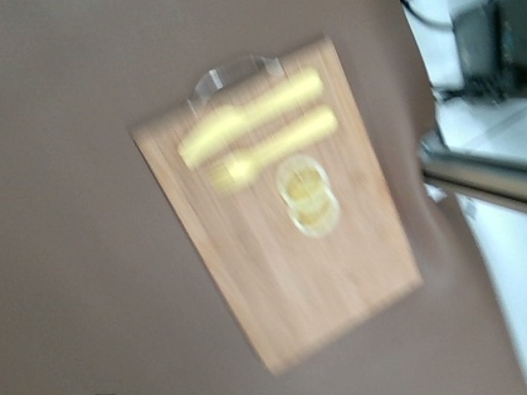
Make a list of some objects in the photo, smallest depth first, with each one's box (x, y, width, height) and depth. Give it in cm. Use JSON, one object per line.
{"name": "yellow toy knife", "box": [179, 68, 144, 101], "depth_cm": 51.9}
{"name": "wooden cutting board", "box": [133, 39, 290, 333], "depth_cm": 60.7}

